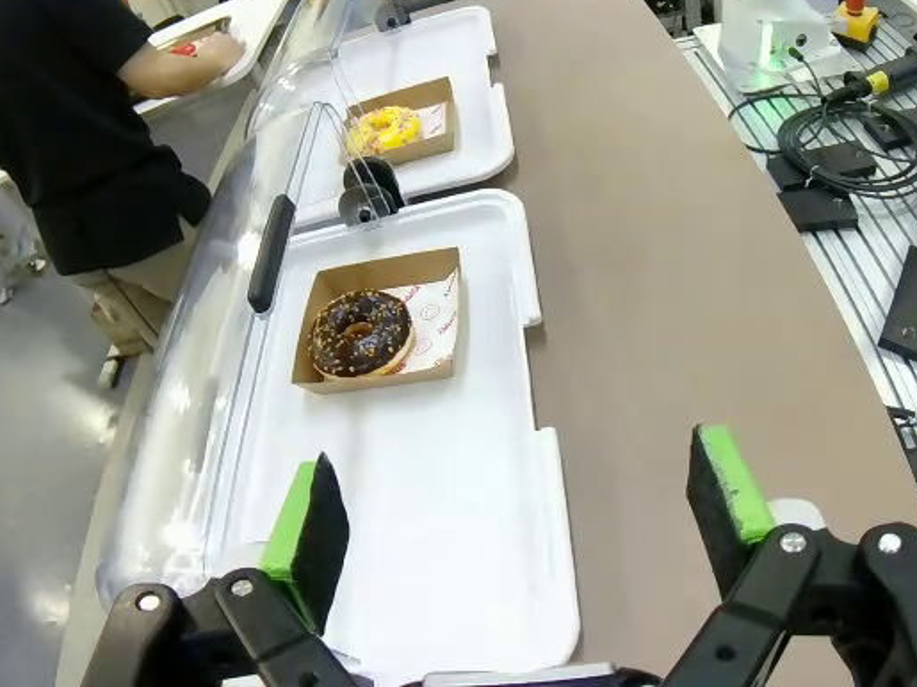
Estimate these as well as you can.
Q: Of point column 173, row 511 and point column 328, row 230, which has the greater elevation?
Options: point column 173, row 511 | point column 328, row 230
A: point column 173, row 511
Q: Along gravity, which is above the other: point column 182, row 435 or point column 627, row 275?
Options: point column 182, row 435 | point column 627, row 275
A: point column 182, row 435
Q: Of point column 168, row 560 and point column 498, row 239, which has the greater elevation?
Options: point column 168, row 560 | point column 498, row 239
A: point column 168, row 560
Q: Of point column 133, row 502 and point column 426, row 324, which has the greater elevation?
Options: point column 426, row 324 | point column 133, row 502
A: point column 133, row 502
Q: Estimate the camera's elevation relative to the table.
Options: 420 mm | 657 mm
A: 420 mm
